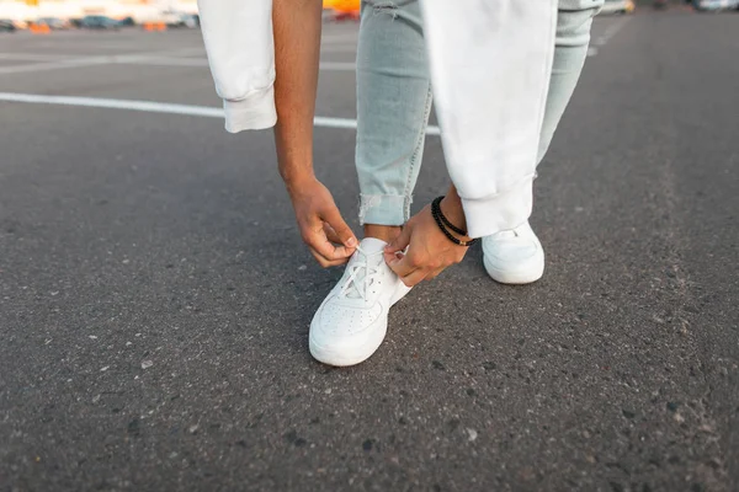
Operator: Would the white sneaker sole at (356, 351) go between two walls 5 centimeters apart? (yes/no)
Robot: no
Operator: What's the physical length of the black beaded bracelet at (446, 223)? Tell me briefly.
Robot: I make the black beaded bracelet at (446, 223) about 7.1 centimeters.
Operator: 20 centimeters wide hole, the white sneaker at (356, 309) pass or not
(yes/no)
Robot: yes
